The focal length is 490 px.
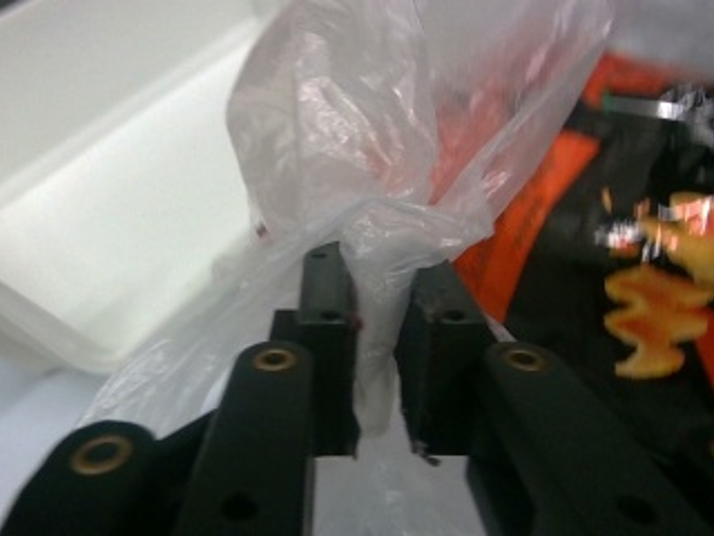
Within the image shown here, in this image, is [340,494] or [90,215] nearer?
[340,494]

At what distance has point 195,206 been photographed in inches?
10.42

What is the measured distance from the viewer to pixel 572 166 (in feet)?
0.47

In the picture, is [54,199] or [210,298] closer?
[210,298]

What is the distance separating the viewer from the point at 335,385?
0.263ft

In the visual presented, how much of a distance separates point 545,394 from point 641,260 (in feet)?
0.27

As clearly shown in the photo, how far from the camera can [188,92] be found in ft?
1.09

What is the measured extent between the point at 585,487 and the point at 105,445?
56 mm

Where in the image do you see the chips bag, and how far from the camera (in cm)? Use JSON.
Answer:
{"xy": [657, 224], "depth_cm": 13.0}

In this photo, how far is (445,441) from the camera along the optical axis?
0.08m

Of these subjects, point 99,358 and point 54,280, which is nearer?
point 99,358

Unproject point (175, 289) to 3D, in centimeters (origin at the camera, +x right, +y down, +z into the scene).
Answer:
(-9.0, 1.0, 23.3)

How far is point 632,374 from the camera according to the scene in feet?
0.43

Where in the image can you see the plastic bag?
(389, 110)

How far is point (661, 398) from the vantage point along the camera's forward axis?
4.84 inches

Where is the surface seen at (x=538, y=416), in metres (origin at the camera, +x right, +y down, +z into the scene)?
(0.023, 0.019, 0.062)

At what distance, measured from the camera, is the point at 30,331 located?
0.16m

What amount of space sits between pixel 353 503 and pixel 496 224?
0.10 meters
